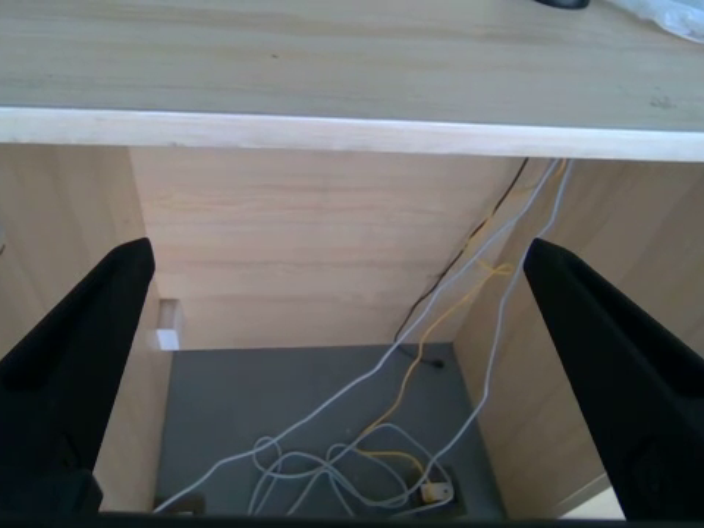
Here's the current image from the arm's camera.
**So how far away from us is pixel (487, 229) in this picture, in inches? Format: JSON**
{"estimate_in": 41.9}

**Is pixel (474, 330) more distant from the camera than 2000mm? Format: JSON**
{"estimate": false}

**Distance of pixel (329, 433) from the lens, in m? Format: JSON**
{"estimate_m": 1.165}

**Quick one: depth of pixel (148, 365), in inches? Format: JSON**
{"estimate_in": 38.2}

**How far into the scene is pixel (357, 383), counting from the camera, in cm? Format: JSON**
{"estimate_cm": 125.8}

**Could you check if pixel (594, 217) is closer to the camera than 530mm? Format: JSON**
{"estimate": false}

